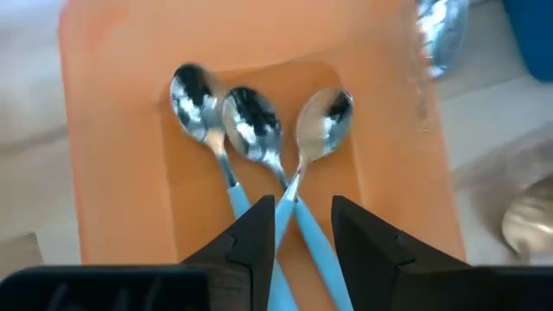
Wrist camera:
the point at (x=348, y=184) depth (from camera): 163 millimetres
direct distance the point at (x=293, y=41)–the point at (x=63, y=66): 130 millimetres
larger camera distance the point at (x=220, y=119) or the point at (x=293, y=41): The point at (x=293, y=41)
lens-to-orange bin at (x=113, y=139) distance: 153 millimetres
camera range to the point at (x=63, y=66): 154 millimetres
the point at (x=206, y=204) depth from viewpoint: 154 millimetres
